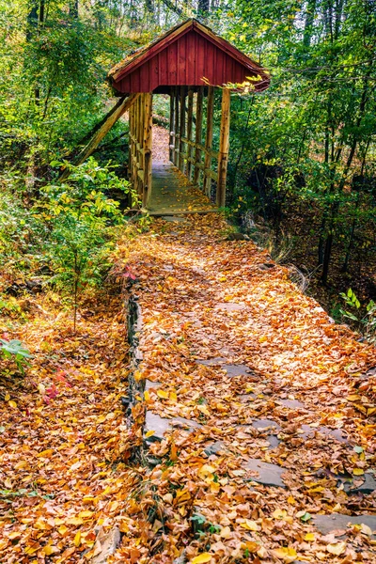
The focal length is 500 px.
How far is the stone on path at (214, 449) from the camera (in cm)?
405.7
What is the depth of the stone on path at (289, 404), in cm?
489.5
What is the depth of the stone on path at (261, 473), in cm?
385.5
